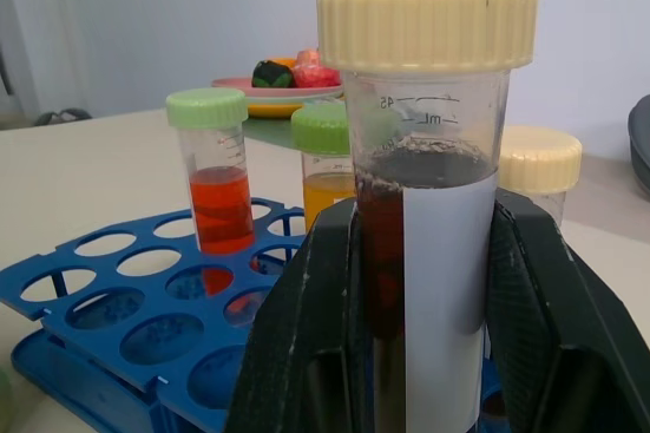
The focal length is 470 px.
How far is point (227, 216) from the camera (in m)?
0.218
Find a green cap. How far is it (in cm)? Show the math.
Pixel: (197, 109)
Endpoints: (166, 107), (247, 107)
Size in the image = 247 - 166 = 81 px
True size: about 3.4 cm
Depth = focal length * true size / size in the image = 470 * 3.4 / 81 = 19.7 cm
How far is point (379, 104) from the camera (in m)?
0.071
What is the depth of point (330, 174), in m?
0.179
